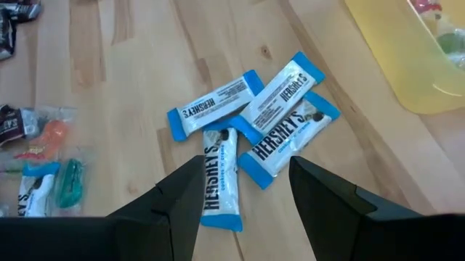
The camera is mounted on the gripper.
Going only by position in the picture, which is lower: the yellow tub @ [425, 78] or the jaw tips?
the jaw tips

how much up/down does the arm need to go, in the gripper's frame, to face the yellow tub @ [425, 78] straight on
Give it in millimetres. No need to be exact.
up 32 millimeters

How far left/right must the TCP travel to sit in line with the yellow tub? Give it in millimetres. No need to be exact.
right 122 millimeters

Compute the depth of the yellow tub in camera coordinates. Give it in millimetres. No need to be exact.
~160 millimeters

